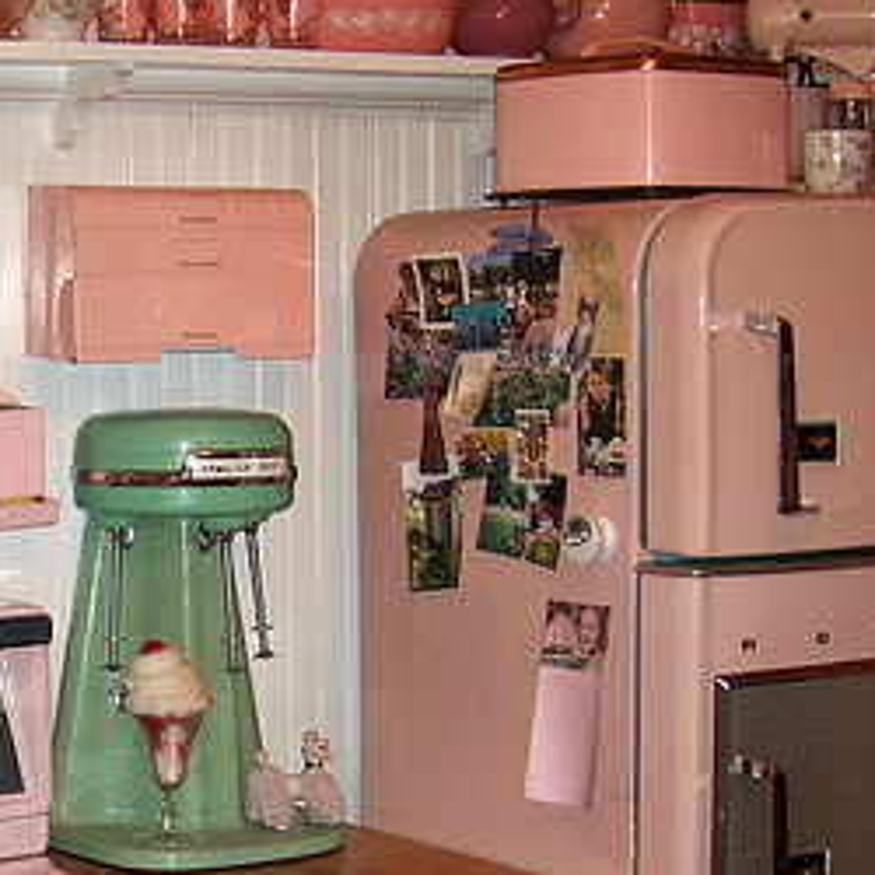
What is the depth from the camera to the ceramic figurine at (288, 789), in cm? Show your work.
Edge pixels: (246, 804), (348, 804)
Real size parallel to the image plane ≈ 11.5 cm
Size in the image = 348 - 246 = 102 px
Focal length ≈ 2430 px
Depth = focal length * real size / size in the image = 2430 * 11.5 / 102 = 274.0 cm
